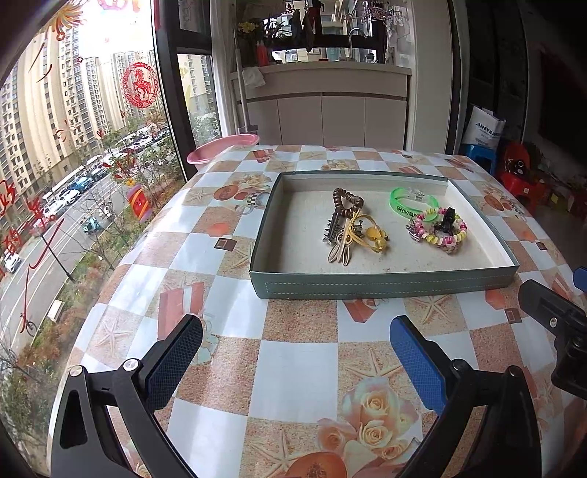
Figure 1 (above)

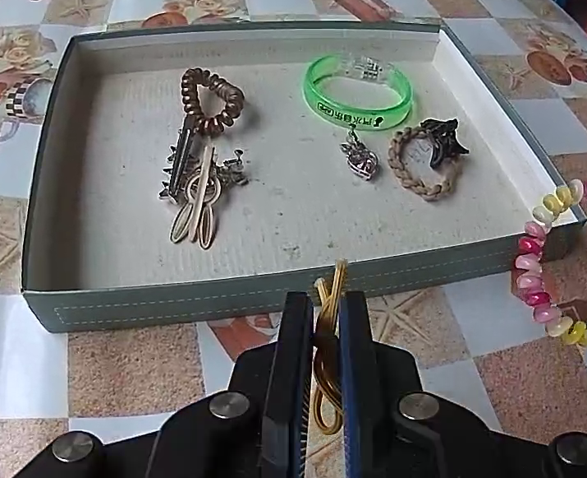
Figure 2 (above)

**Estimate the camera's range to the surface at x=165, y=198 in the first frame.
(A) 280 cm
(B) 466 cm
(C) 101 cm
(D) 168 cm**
(C) 101 cm

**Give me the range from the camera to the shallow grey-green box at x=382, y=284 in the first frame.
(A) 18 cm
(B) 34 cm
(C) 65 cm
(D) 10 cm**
(A) 18 cm

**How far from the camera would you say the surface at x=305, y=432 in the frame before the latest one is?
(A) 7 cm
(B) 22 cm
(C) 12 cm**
(C) 12 cm

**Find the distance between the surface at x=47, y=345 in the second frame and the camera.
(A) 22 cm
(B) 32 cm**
(A) 22 cm

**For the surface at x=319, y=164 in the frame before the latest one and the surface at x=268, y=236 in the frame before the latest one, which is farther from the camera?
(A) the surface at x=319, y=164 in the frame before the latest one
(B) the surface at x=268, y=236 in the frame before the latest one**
(A) the surface at x=319, y=164 in the frame before the latest one

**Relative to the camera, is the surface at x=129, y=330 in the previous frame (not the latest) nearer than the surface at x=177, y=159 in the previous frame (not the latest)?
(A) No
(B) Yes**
(B) Yes

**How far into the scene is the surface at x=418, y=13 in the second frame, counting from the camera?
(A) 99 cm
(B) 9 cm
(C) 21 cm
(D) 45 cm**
(D) 45 cm

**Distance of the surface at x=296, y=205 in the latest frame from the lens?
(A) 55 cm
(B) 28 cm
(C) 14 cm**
(B) 28 cm

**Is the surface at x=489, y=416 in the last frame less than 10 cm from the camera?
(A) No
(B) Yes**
(A) No

